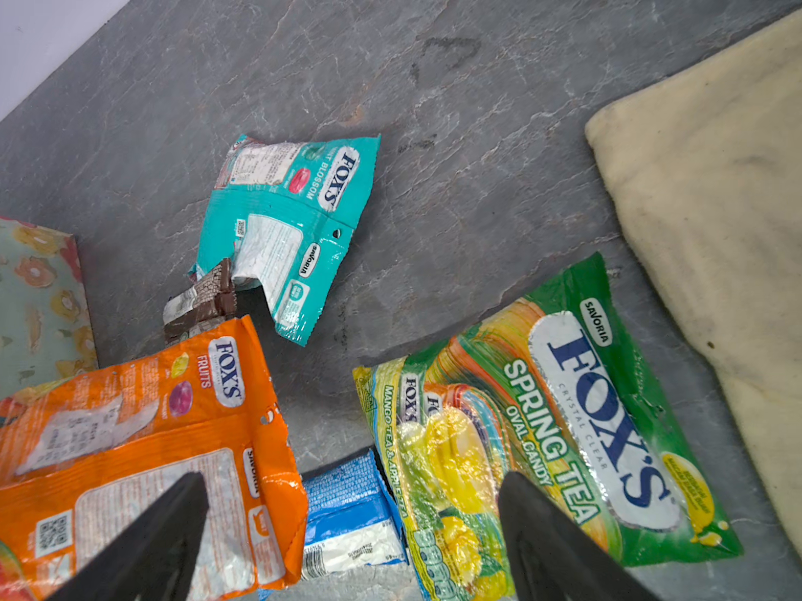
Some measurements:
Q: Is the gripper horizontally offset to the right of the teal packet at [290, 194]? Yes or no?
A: yes
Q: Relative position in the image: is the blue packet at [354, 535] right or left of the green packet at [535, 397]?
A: left
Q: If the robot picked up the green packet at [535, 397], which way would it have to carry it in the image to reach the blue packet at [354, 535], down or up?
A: down
